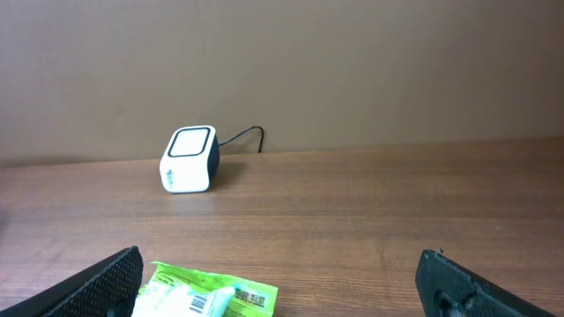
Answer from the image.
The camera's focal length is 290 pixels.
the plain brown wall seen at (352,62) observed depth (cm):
54.0
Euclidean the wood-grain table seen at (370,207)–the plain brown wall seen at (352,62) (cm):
28.1
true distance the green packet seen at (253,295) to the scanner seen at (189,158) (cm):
29.4
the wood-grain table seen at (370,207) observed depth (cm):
41.8
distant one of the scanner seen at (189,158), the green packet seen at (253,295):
scanner
